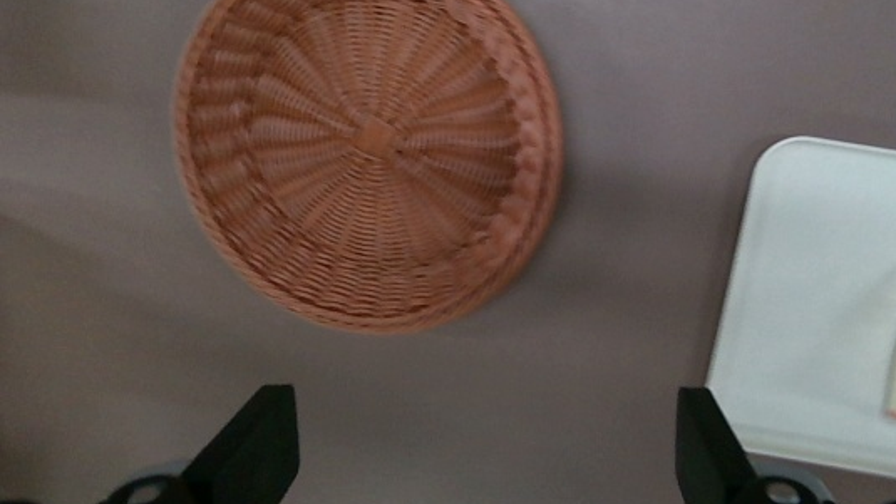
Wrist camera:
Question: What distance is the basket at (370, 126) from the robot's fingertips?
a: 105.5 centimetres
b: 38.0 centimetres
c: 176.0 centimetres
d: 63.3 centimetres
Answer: b

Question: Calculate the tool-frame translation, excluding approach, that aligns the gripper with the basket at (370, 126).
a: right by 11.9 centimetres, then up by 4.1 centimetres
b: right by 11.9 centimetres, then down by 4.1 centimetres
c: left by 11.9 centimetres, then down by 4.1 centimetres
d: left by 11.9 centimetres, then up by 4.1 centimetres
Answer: d

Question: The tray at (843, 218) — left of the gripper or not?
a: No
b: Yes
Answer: a

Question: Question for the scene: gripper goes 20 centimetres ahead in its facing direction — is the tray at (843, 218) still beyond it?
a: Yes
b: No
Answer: a

